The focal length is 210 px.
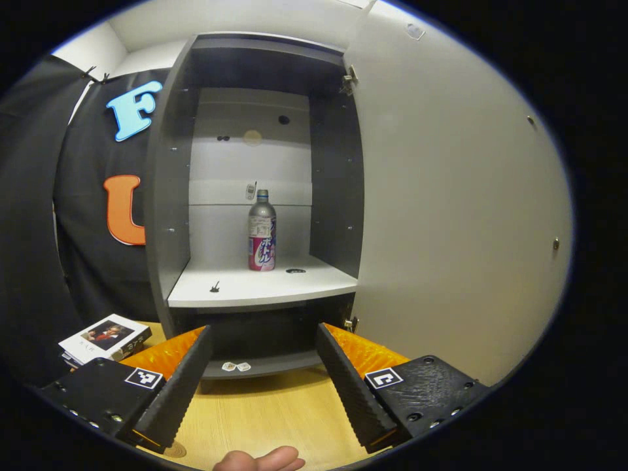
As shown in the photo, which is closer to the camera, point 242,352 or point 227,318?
point 242,352

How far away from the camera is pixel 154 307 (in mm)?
569

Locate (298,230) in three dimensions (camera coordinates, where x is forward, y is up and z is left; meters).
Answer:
(0.614, 0.016, 0.045)

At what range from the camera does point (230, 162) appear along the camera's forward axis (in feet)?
1.657

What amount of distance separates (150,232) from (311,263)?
0.382 m

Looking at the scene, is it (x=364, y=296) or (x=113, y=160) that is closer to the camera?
(x=364, y=296)

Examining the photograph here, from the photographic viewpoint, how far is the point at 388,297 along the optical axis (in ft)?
0.996

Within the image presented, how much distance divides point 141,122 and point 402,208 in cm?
94.7

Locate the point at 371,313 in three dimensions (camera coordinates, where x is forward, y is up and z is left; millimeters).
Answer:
(334, -150, -107)

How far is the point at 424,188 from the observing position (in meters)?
0.243

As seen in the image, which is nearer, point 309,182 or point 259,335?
point 259,335

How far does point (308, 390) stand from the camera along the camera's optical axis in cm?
39.4

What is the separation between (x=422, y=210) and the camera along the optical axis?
24.9cm

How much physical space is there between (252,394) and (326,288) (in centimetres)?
36.7

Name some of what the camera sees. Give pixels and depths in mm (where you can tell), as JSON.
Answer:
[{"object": "counter", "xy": [259, 418]}, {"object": "shelf", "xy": [259, 284], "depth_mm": 355}]

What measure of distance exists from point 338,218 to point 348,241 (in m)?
0.070

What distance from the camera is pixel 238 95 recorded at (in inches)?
18.86

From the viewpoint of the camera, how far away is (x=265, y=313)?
1.883ft
